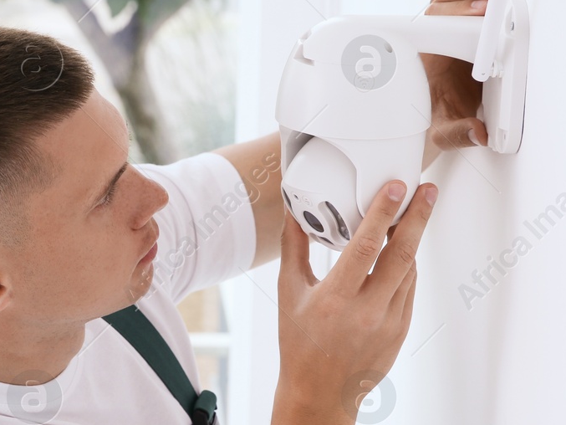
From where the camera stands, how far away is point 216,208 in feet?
3.31

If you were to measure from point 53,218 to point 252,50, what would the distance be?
0.74 meters

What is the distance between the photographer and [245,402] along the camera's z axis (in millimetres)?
1545

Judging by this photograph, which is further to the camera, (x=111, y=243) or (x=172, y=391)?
(x=172, y=391)

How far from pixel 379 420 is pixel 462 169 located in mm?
391

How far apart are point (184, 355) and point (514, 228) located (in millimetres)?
495

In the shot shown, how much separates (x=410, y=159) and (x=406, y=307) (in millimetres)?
124

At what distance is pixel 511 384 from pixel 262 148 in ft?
1.56

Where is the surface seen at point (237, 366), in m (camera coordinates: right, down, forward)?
(-0.08, 0.26, 1.59)

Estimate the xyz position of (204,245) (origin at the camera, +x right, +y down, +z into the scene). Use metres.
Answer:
(-0.08, 0.04, 1.02)

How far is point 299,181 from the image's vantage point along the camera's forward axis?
2.31 ft

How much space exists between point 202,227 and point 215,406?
0.19m

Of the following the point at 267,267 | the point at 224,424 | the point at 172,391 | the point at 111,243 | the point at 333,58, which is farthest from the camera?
the point at 224,424

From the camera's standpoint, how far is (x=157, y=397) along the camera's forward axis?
3.13ft

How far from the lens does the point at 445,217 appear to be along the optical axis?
0.83 meters

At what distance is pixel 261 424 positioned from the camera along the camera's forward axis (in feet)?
4.94

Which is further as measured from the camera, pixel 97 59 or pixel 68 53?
pixel 97 59

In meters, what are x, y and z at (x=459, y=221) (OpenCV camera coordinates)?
(0.14, 0.01, 0.79)

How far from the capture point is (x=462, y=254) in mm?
776

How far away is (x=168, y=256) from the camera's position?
1000 millimetres

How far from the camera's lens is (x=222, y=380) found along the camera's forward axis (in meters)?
1.76

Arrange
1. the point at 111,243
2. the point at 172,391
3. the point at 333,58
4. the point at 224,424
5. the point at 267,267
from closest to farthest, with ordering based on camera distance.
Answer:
the point at 333,58 → the point at 111,243 → the point at 172,391 → the point at 267,267 → the point at 224,424

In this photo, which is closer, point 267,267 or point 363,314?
point 363,314
